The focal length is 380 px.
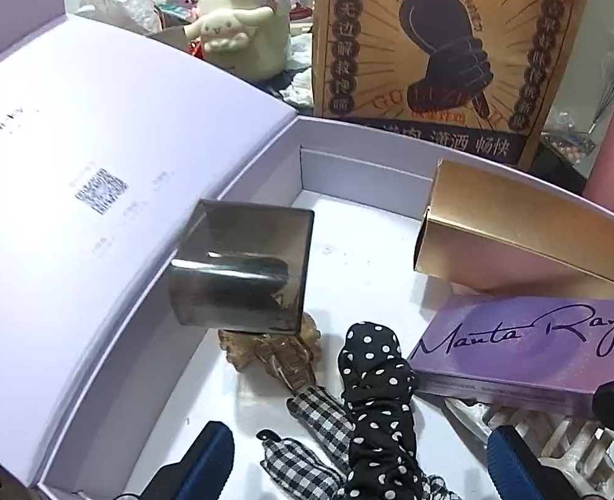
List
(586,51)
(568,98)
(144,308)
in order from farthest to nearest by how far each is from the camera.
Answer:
(568,98) → (586,51) → (144,308)

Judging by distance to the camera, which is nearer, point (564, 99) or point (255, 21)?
point (255, 21)

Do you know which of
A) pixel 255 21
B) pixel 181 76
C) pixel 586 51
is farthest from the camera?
pixel 586 51

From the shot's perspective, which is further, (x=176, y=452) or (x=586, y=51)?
(x=586, y=51)

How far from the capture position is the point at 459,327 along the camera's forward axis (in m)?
0.15

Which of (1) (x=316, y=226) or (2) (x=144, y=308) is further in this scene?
(1) (x=316, y=226)

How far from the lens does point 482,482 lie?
12.6 centimetres

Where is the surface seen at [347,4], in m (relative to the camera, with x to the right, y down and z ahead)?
(0.016, -0.134, 0.172)

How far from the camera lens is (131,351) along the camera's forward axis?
13.4 cm

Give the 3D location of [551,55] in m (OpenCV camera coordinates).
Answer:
(0.139, -0.127, 0.173)

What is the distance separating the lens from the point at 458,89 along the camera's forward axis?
0.664 ft

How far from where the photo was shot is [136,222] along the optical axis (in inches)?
5.82

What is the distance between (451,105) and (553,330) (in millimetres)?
150

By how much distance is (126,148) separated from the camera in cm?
16.4

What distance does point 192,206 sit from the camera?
16.0 cm

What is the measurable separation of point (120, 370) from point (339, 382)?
0.10 meters

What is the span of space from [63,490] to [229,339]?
9.8 centimetres

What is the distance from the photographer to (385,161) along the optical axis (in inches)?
8.35

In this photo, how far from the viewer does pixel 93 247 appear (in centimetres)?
13.6

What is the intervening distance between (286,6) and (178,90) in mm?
209

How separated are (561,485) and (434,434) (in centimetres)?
8.8

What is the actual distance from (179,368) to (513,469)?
5.79 inches

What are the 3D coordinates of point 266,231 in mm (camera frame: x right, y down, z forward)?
(-14, -6, 127)
